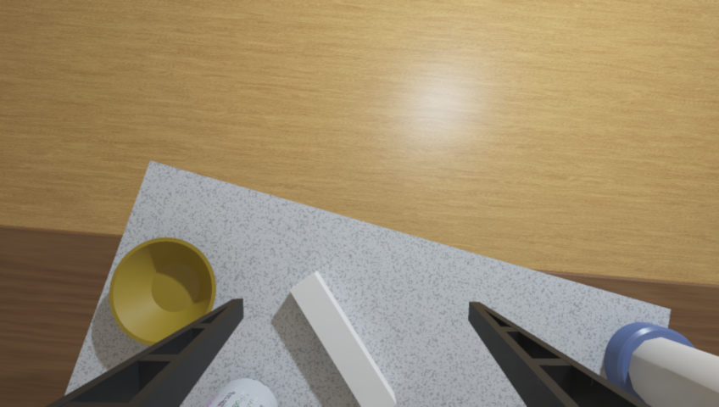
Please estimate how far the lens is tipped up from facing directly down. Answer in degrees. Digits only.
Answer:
6
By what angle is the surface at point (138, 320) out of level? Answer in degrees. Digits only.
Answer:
43
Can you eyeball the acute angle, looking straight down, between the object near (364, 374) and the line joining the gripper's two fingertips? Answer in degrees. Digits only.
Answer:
56
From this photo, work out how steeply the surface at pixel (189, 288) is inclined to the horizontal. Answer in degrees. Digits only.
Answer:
0
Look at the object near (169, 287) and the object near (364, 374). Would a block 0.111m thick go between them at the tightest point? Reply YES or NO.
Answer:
NO
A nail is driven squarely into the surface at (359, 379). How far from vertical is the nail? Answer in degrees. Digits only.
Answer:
0
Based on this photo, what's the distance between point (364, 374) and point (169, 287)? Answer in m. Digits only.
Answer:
0.228
